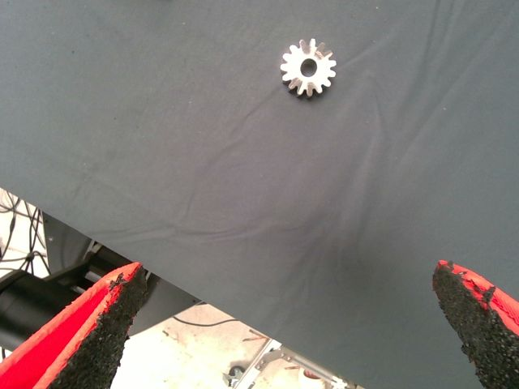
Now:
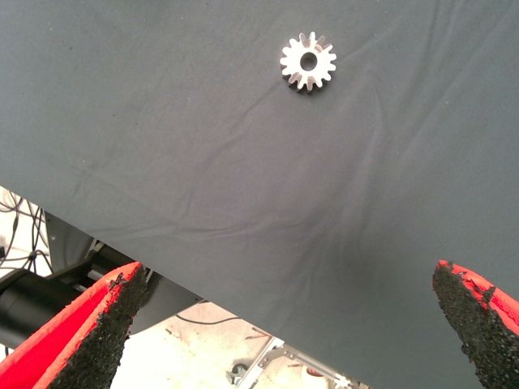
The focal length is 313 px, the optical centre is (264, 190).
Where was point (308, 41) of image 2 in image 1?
[308, 48]
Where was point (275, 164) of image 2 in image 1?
[274, 169]
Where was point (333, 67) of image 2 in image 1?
[333, 73]
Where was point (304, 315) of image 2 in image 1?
[302, 318]
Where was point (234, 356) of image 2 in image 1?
[231, 359]
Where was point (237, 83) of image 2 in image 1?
[237, 88]
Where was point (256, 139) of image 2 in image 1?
[256, 144]
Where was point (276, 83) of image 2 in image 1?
[276, 88]
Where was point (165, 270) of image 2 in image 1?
[163, 272]
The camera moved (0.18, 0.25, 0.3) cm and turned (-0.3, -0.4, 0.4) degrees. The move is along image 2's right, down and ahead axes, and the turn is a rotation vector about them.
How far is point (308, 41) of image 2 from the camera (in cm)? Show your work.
In image 1: (308, 48)
Lens distortion: small
Without the rotation = (308, 48) rotated by (0.3, 0.4, -0.4) degrees = (309, 46)
Shift in y = 46 − 41 = 5 px, too small to triangulate
Depth ≈ 29.4 cm
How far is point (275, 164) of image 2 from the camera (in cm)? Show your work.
In image 1: (274, 169)
Lens distortion: small
Without the rotation = (274, 169) rotated by (0.3, 0.4, -0.4) degrees = (276, 167)
Shift in y = 167 − 164 = 3 px, too small to triangulate
Depth ≈ 33.9 cm
